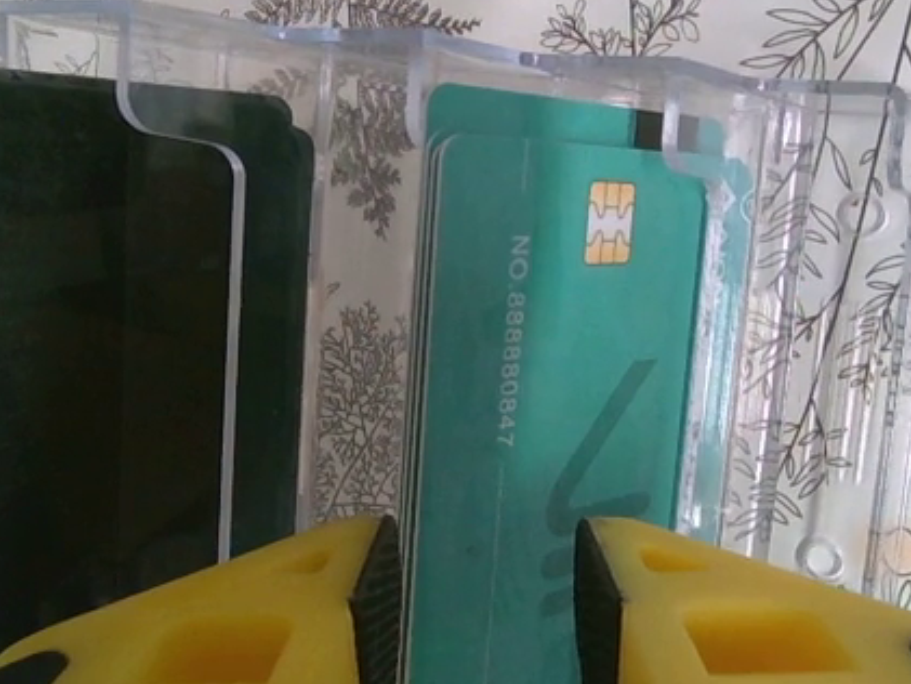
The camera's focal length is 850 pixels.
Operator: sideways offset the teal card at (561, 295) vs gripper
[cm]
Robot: Right: 1.0 centimetres.
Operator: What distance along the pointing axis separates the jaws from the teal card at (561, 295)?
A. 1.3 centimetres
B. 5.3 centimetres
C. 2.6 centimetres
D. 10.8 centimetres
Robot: C. 2.6 centimetres
